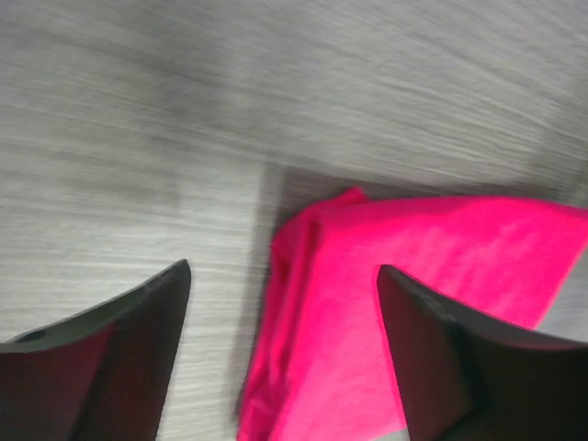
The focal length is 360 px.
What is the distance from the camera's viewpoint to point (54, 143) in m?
0.139

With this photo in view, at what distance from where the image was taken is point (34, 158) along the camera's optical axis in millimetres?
139

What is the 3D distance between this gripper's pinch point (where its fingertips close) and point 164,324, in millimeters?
53

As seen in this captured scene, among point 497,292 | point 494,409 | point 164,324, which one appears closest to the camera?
point 494,409

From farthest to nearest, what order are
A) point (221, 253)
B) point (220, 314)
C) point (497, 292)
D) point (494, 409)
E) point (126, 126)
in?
point (497, 292)
point (220, 314)
point (221, 253)
point (126, 126)
point (494, 409)

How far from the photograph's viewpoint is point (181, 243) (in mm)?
181

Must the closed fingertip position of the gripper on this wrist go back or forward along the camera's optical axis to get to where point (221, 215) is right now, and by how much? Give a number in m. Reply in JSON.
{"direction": "forward", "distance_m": 0.033}

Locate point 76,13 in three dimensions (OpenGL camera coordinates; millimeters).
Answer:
(-75, 72, -123)

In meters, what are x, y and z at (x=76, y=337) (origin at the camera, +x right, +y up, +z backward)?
(-0.043, -0.023, -0.071)

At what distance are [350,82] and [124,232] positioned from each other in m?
0.129

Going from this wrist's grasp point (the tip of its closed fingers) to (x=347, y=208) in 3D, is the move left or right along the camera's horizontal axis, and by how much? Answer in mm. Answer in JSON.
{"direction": "right", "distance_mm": 31}

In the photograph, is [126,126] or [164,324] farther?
[126,126]

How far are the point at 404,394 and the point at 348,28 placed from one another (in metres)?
0.150

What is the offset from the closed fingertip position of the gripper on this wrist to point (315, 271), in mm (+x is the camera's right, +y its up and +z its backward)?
(14, -6, -30)

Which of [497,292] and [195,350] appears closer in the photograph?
[195,350]

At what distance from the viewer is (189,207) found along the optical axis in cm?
17.3

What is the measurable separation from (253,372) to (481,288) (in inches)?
6.46

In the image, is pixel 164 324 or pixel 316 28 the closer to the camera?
pixel 164 324

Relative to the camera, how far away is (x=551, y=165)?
10.41 inches

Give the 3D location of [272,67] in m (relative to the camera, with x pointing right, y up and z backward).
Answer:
(-0.010, 0.067, -0.156)

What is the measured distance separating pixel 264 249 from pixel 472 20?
0.530 feet

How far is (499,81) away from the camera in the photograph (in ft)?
0.680

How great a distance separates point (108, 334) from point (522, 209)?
0.249m

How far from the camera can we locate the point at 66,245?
16.0 cm

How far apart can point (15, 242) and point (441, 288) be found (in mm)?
226

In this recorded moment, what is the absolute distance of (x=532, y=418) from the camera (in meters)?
0.061

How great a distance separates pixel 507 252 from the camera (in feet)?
0.780
